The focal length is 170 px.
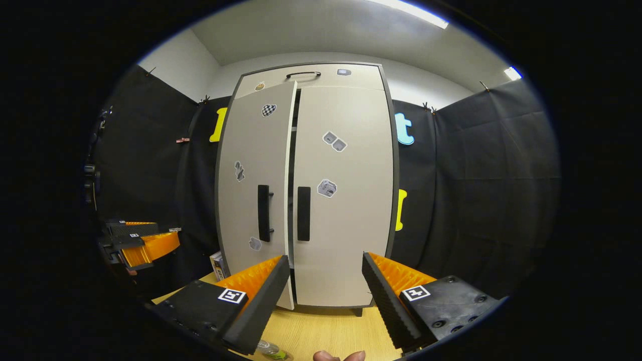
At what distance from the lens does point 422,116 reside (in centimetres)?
102.0

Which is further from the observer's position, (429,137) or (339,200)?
(429,137)

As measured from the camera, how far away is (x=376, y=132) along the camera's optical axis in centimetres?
37.2

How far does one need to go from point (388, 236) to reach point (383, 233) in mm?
18

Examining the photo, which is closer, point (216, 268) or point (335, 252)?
point (335, 252)

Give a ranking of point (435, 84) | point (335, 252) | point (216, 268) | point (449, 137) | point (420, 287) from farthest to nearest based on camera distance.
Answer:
point (435, 84) > point (449, 137) > point (216, 268) > point (335, 252) > point (420, 287)

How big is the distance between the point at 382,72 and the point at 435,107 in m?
1.12

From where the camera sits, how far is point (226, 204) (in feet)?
1.26

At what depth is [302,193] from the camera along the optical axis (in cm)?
32.6

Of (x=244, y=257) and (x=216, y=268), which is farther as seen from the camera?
(x=216, y=268)

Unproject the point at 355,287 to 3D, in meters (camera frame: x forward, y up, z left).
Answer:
(0.352, -0.320, -0.092)

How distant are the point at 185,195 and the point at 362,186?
109.8 centimetres

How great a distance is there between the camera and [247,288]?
78mm

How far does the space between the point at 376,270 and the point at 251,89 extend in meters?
0.61

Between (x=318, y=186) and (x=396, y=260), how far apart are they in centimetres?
106.4

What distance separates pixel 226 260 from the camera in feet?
1.30

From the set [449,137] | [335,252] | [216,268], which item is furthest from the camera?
[449,137]

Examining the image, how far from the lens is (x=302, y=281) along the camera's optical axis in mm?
355

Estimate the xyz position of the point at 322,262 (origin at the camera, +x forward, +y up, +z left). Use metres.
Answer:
(0.354, -0.220, -0.002)

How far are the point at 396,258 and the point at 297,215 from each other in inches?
41.52

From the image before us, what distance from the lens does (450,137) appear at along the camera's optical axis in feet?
2.77

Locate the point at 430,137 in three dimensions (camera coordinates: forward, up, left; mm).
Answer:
(1004, 421, -847)

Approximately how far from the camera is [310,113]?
37.0cm
